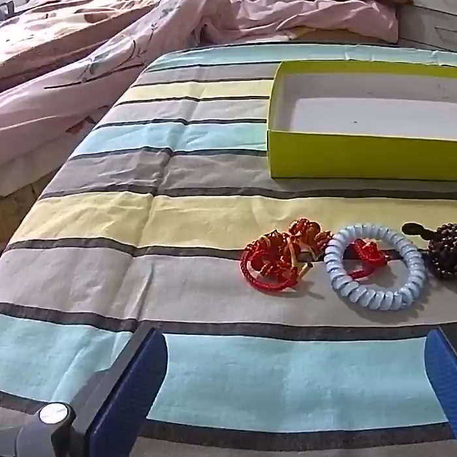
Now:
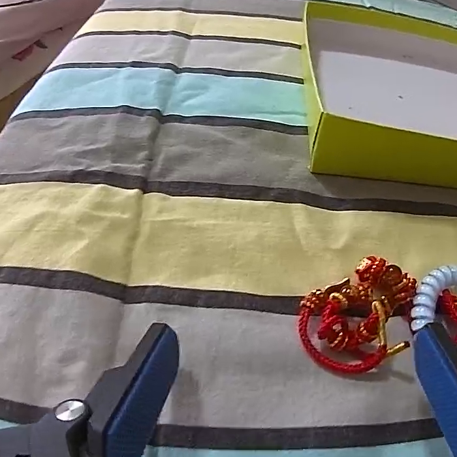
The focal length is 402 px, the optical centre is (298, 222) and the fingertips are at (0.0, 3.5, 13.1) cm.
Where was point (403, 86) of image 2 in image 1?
[361, 114]
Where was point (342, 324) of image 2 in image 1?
[270, 259]
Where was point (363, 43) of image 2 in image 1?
[331, 87]
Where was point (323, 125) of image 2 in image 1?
[270, 140]
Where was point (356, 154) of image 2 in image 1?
[301, 159]
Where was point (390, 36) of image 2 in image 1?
[355, 78]
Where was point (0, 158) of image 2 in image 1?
[58, 183]
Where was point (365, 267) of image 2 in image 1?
[293, 226]
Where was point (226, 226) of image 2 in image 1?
[205, 211]
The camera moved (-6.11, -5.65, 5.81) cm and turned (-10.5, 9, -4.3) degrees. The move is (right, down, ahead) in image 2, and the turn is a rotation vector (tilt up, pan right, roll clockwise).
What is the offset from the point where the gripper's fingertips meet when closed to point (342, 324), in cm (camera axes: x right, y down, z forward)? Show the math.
Match in image 1: (270, 259)
Lens distortion: small
With the camera's turn undone = (270, 259) rotated by (10.5, -9, 4.3) degrees = (205, 180)
Shift in y = 180 − 324 = -144 px
Pixels from centre = 180 − 222 = -42 px
Depth = (focal length × move down − pixels from centre × move ahead) / shift = (402 × (-5.65) − (-42) × 5.81) / (-144) = (-2271.3 − (-244.02)) / (-144) = -2027.28 / (-144) = 14.1 cm
Right of the camera = (x − centre x) × depth / focal length = (342 − 298) × 14.1 / 402 = 1.5 cm
Down from the camera = (y − centre y) × depth / focal length = (324 − 222) × 14.1 / 402 = 3.6 cm
Offset = (right, down, depth) − fingertips = (1.5, 3.6, 14.1) − (0.0, 3.5, 13.1) = (1.5, 0.1, 1.0) cm
Would the fingertips close on that exact spot? maybe
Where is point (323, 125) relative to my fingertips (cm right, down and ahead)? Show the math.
Match in image 1: (270, 140)
Lens distortion: small
With the camera's turn undone = (270, 140) rotated by (10.5, -9, 4.3) degrees = (211, 52)
Shift in x = 211 − 323 = -112 px
Pixels from centre = 211 − 298 = -87 px
Depth = (focal length × move right − pixels from centre × move ahead) / shift = (402 × (-6.11) − (-87) × 5.81) / (-112) = (-2456.22 − (-505.47)) / (-112) = -1950.75 / (-112) = 17.4 cm
Right of the camera = (x − centre x) × depth / focal length = (323 − 298) × 17.4 / 402 = 1.1 cm
Down from the camera = (y − centre y) × depth / focal length = (125 − 222) × 17.4 / 402 = -4.2 cm
Offset = (right, down, depth) − fingertips = (1.1, -4.2, 17.4) − (0.0, 3.5, 13.1) = (1.1, -7.7, 4.3) cm
Would the fingertips close on that exact spot? no
